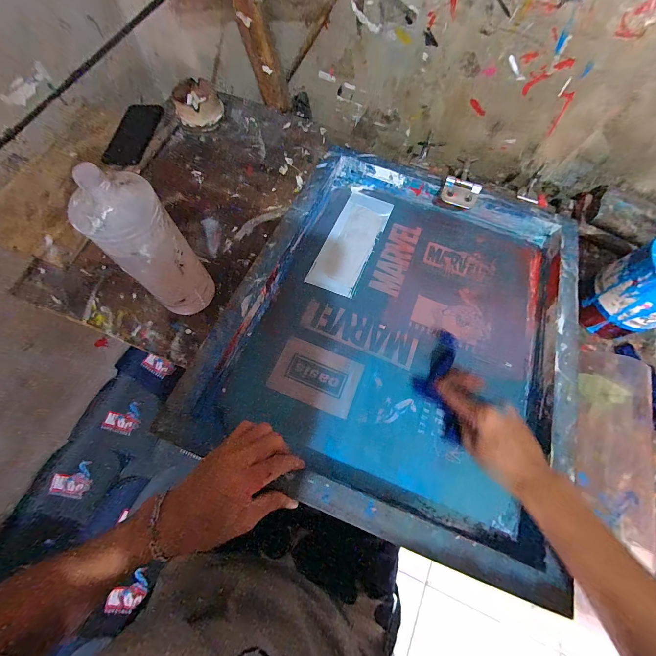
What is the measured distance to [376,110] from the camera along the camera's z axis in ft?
1.993

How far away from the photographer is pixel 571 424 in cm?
36.5

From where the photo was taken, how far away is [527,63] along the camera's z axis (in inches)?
18.10

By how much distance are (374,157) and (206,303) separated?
386 millimetres

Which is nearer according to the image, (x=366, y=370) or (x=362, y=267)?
(x=366, y=370)

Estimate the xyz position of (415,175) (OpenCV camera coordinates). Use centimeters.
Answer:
(15.8, -27.4, 54.0)

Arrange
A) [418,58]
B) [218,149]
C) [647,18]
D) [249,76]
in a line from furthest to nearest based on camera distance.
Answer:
[249,76]
[218,149]
[418,58]
[647,18]

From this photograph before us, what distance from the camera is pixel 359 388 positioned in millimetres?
403

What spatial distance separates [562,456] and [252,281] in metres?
0.437

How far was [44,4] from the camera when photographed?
554 millimetres

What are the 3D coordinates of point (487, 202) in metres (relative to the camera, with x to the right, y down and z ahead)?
(0.280, -0.220, 0.528)

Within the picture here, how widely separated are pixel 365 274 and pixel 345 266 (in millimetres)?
35

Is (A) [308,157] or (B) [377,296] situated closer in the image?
(B) [377,296]

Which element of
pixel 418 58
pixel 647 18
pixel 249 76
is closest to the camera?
pixel 647 18

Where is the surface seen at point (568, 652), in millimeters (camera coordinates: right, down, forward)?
(669, 902, 838)

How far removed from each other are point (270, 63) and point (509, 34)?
0.409 metres

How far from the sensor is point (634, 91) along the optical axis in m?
0.440

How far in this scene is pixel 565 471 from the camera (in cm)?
34.3

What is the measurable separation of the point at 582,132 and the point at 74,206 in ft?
2.418

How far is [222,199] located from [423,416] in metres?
0.505

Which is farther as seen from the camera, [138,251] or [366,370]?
[366,370]

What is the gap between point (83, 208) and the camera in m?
0.290

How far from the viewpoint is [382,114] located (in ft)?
2.000
